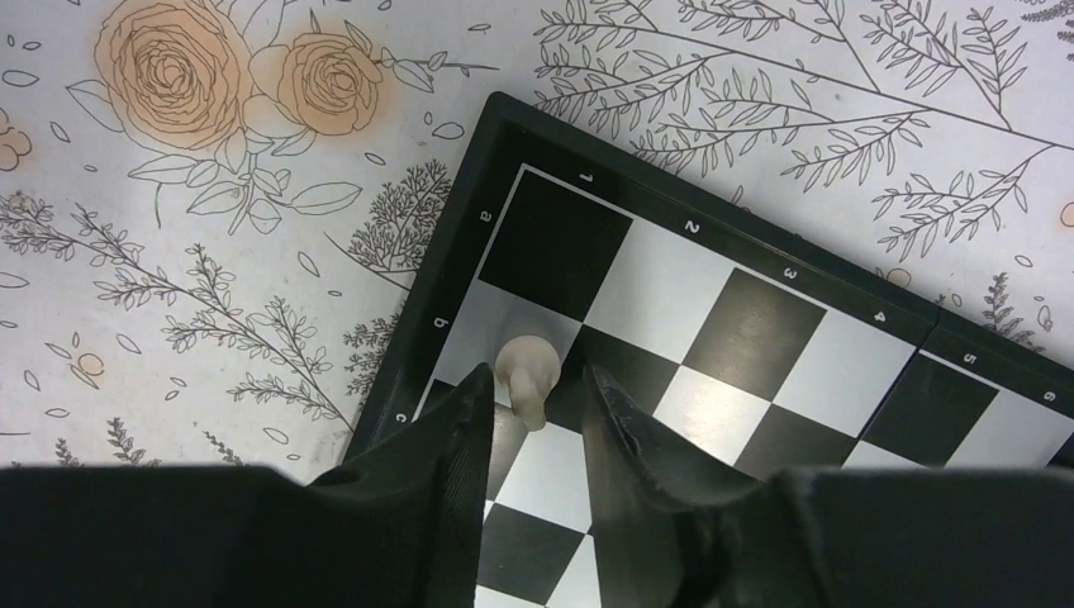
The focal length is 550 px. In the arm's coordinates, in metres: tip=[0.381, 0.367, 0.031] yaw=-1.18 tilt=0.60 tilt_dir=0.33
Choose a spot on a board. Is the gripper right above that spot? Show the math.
Board: pixel (799, 366)
Where the gripper would land: (539, 377)
Gap right in the image: about 0.077 m
Gap up in the image: about -0.002 m
Image right, in the arm's axes = (cos(yaw), sin(yaw)) = (cos(-1.18), sin(-1.18)) = (0.381, -0.925)
Image up, in the arm's axes = (-sin(yaw), cos(yaw)) = (0.925, 0.381)
Move = gap right * image right + gap up * image up = 0.077 * (0.381, -0.925) + (-0.002) * (0.925, 0.381) = (0.027, -0.072) m
Target = tip + move = (0.381, 0.367) + (0.027, -0.072) = (0.408, 0.295) m
Length of the move = sqrt(0.027^2 + (-0.072)^2) = 0.077 m
Lined up (within 0.02 m)? 0.077 >= 0.02, so no
